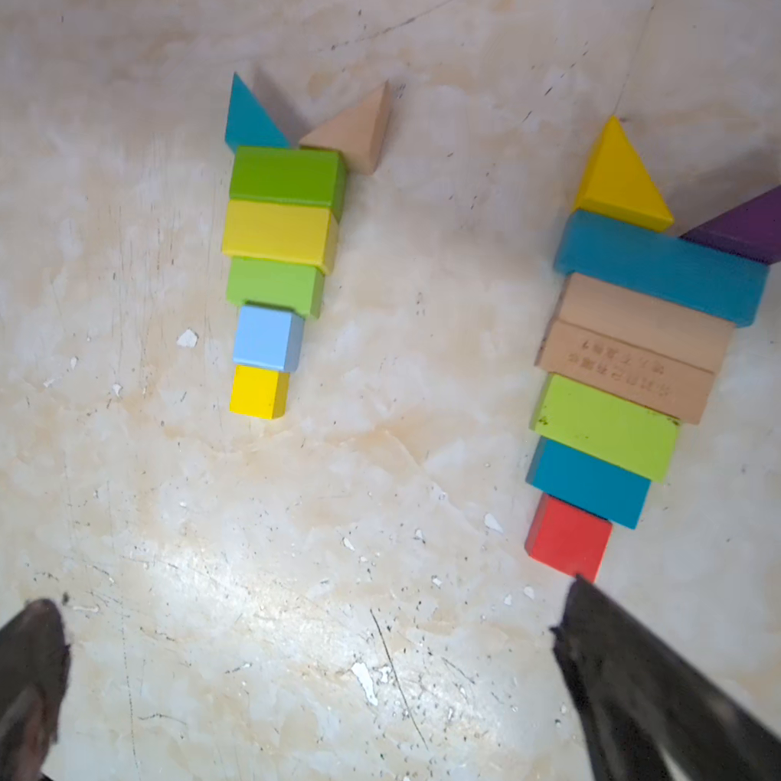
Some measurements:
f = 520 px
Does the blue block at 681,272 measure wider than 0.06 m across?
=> no
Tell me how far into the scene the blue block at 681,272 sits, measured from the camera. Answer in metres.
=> 0.253 m
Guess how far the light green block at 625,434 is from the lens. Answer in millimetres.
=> 251 mm
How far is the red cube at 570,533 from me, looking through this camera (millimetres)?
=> 251 mm
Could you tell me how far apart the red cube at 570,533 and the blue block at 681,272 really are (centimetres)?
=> 13.1 cm
